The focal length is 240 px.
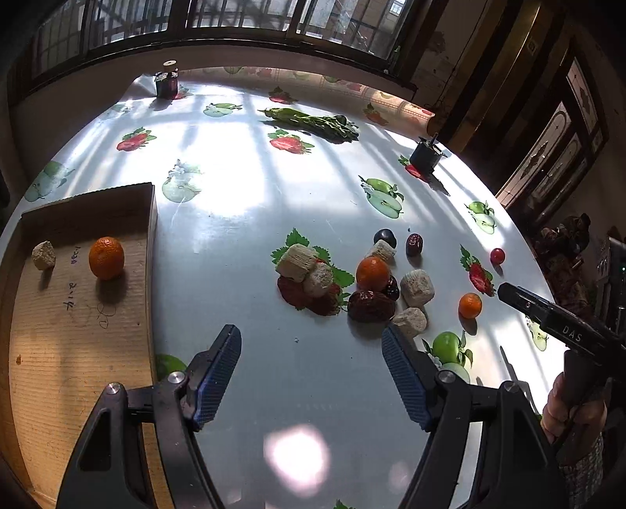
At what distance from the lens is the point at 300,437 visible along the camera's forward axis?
0.452 feet

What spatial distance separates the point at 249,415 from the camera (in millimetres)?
139

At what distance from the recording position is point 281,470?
0.393ft

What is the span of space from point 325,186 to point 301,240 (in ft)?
0.349

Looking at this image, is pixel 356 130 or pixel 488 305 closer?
pixel 488 305

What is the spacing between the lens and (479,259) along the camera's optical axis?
12.79 inches

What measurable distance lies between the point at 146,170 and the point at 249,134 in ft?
0.581

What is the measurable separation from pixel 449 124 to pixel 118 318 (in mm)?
1679

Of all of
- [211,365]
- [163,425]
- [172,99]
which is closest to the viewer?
[163,425]

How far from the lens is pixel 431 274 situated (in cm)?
26.8

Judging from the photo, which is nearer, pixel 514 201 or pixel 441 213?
pixel 441 213

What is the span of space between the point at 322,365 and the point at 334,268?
9.6 cm

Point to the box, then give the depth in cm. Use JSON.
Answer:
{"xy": [147, 250], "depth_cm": 14.9}

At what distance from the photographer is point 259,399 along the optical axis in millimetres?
148

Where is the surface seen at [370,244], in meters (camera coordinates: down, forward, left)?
(-0.022, 0.267, -0.066)

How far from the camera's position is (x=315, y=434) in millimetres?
142

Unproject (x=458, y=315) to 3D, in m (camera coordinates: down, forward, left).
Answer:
(0.062, 0.243, -0.174)

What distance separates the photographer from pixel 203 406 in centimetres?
6.4
